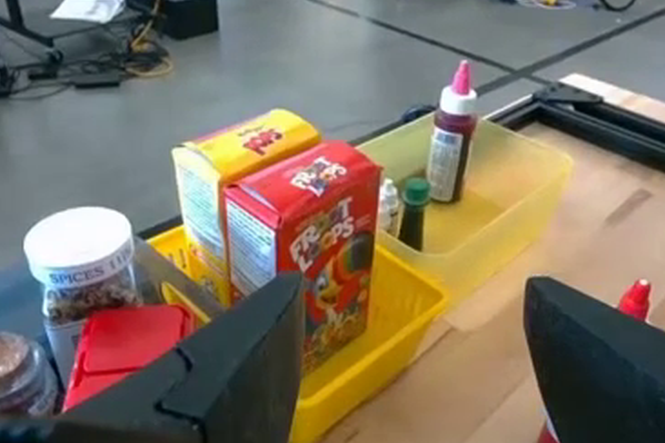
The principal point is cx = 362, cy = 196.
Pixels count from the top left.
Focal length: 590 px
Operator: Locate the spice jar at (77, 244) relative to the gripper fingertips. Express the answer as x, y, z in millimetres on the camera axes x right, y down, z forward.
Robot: -134, 2, 145
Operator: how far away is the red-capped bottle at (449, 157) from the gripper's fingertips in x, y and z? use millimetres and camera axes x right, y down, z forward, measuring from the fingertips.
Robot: 60, -50, 366
